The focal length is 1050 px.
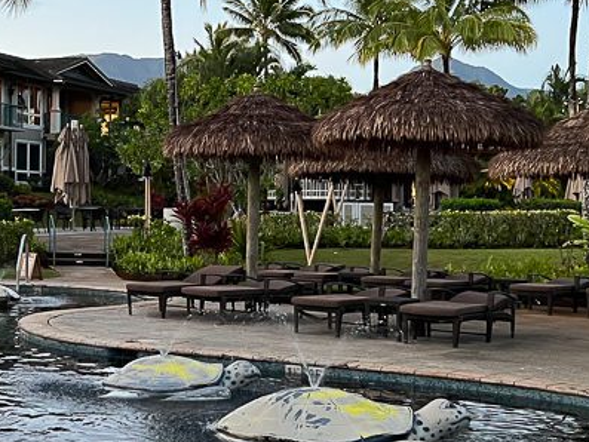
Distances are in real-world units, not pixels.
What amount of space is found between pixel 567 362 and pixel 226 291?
15.6ft

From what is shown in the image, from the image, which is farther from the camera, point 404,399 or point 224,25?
point 224,25

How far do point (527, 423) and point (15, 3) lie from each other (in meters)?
17.8

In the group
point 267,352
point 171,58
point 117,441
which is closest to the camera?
point 117,441

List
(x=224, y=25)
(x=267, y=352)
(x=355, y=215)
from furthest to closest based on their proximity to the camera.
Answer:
(x=224, y=25)
(x=355, y=215)
(x=267, y=352)

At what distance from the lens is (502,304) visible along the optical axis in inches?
515

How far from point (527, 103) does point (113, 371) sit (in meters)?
49.8

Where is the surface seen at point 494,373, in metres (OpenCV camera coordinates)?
(1.84, 1.43, 10.32)

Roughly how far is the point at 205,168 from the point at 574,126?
15.1 metres

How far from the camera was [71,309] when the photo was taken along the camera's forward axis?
15.7m

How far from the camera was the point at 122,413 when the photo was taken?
28.7 ft

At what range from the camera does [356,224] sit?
107 feet

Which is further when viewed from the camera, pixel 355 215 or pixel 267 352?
pixel 355 215

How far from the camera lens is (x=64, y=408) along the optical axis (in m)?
8.84

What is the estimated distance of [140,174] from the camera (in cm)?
4563

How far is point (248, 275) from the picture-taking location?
16031mm

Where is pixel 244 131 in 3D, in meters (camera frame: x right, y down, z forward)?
(-0.76, -1.33, 15.75)

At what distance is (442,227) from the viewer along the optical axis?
31508mm

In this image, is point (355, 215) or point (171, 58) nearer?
point (171, 58)

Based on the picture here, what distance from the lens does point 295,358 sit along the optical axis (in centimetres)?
1103

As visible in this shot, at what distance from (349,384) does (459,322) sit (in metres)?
2.19

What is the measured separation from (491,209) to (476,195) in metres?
11.5

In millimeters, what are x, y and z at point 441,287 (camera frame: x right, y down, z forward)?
(1999, 929, 15240)
